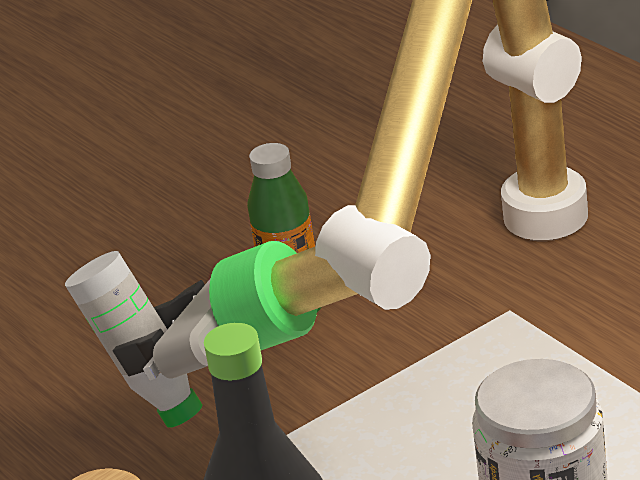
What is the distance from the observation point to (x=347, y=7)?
2191mm

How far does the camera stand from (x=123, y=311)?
62.03 inches

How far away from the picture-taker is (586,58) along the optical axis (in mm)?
2051

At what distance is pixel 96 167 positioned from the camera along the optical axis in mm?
2004

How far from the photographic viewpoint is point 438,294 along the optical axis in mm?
1777

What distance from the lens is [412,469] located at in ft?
5.264

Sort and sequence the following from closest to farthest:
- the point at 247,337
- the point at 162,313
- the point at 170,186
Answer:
1. the point at 247,337
2. the point at 162,313
3. the point at 170,186

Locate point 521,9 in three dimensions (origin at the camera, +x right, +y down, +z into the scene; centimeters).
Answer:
(15.1, -17.3, 170.8)

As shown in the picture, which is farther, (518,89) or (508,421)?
(518,89)

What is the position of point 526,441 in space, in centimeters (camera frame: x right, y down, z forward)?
(12.8, 12.4, 140.4)

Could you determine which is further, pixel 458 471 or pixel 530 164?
pixel 530 164

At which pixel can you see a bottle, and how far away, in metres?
(126, 323), 1.577 metres

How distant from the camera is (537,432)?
139.9 cm

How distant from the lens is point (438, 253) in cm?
182.4

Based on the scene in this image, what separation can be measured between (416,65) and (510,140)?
0.429m

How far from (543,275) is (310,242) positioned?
187 millimetres

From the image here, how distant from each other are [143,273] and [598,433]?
54.4 centimetres

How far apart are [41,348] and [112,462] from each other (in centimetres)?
16.6
